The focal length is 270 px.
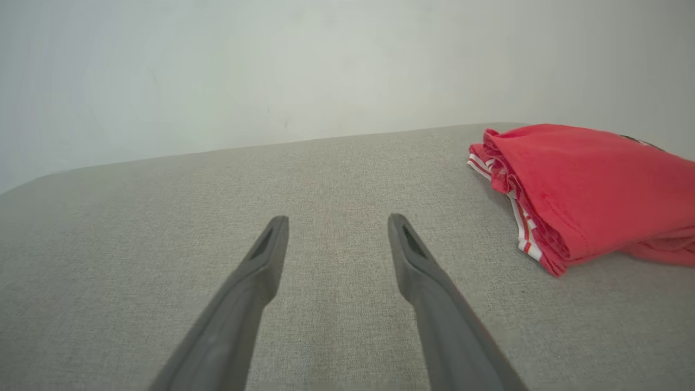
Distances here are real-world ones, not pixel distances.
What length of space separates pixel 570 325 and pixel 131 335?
1.021 feet

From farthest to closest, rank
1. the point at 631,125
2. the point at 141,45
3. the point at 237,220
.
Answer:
the point at 631,125 > the point at 141,45 > the point at 237,220

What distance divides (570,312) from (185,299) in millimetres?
285

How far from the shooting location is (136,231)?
0.919 feet

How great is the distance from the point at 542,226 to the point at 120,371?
325 mm

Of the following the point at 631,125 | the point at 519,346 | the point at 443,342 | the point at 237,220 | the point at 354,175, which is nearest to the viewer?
the point at 443,342

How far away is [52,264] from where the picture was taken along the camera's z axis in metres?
0.254

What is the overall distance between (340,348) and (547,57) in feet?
2.283

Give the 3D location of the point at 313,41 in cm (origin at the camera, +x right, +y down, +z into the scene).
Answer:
(-6.9, -35.0, 53.0)

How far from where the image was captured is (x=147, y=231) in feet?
0.907

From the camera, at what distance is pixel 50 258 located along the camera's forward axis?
0.260 metres

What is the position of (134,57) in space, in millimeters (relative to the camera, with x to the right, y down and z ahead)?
(-452, -334, 543)

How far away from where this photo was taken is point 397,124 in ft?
2.041

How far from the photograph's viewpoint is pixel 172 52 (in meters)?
0.539

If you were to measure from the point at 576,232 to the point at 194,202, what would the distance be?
0.366 metres

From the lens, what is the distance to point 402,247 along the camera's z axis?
0.315 ft

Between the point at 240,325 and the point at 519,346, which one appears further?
the point at 519,346

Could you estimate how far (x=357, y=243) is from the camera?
238 millimetres

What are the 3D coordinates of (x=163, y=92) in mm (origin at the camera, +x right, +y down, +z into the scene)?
(-411, -276, 582)

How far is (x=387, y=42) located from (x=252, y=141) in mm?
373

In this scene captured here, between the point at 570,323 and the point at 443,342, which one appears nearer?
the point at 443,342

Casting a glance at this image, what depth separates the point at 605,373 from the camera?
0.150 meters
